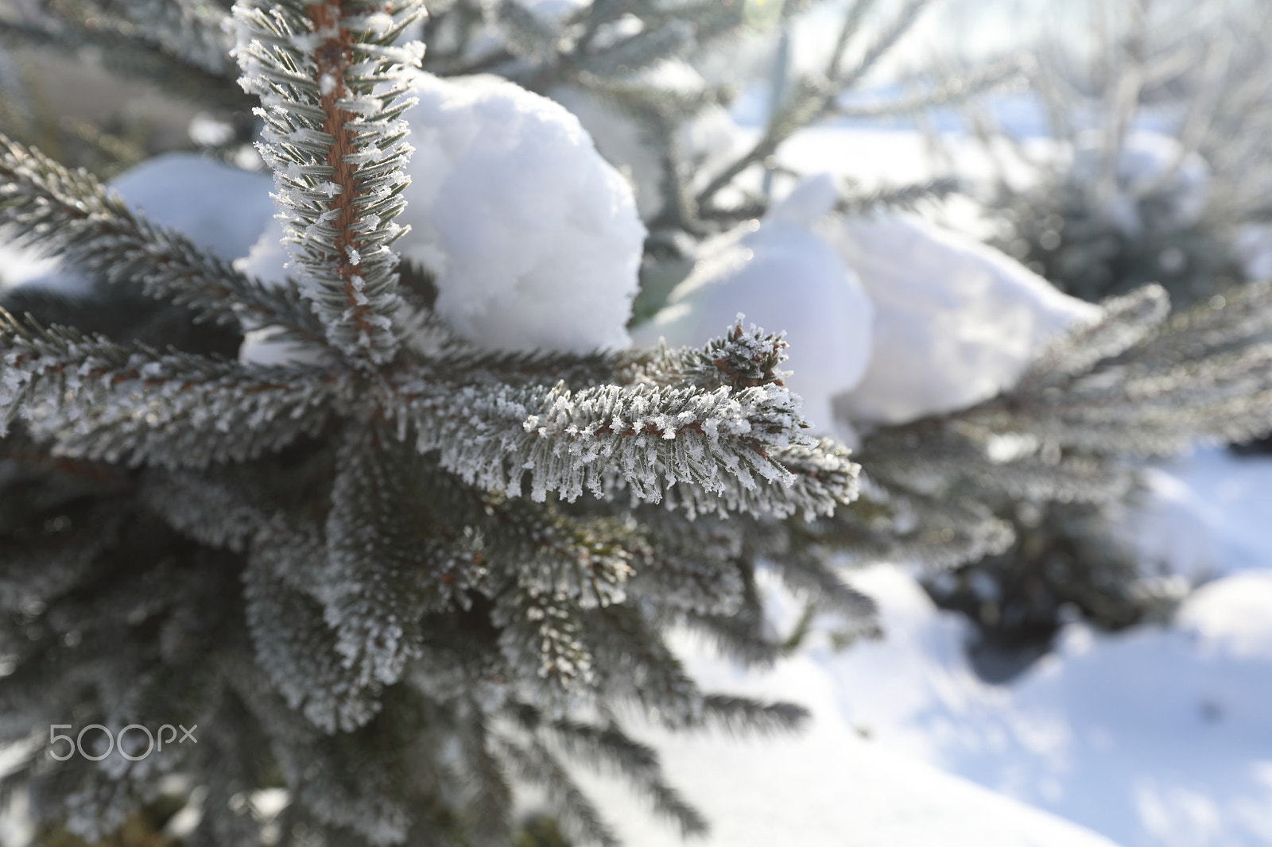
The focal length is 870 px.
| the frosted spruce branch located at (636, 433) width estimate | 2 inches. |
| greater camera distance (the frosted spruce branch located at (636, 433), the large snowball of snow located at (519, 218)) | The large snowball of snow. |
